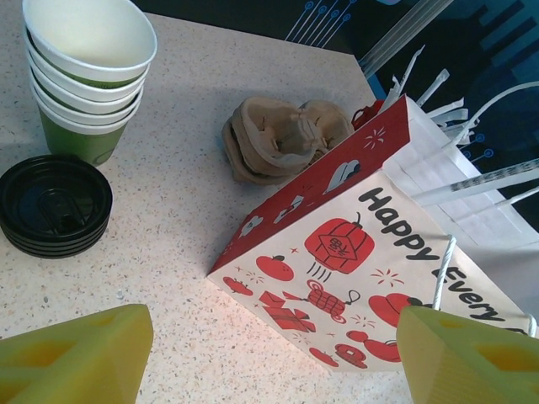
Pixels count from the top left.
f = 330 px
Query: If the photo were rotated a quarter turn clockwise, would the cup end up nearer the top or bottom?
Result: top
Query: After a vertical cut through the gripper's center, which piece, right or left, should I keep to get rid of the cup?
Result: right
